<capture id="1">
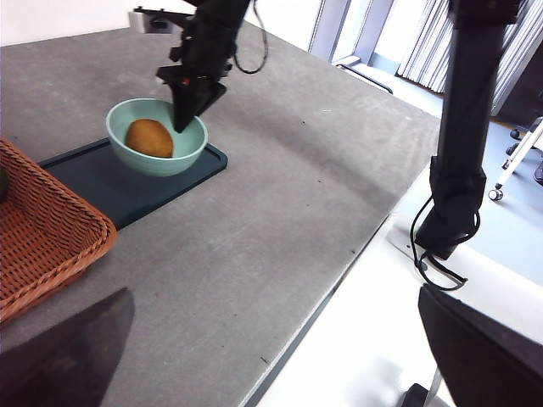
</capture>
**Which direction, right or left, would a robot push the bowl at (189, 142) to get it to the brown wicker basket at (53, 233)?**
left

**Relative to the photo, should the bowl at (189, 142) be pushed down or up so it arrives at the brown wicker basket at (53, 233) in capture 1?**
down

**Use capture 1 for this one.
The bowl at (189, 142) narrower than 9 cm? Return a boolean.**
false

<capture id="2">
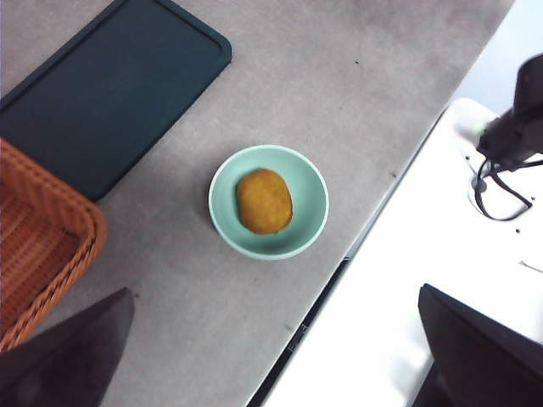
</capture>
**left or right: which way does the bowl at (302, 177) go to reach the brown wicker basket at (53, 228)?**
left

